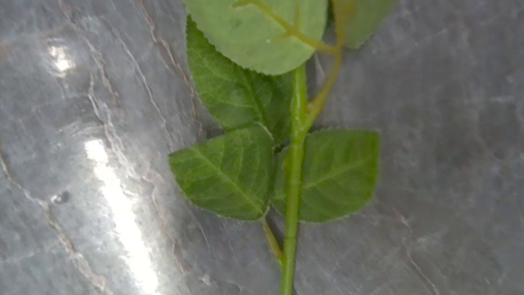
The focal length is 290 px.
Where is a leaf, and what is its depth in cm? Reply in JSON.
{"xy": [341, 157], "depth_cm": 11.0}
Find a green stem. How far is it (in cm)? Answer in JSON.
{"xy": [298, 97], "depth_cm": 10.3}
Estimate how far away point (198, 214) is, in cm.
11.9
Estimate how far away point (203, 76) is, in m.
0.09
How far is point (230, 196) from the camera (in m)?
0.10
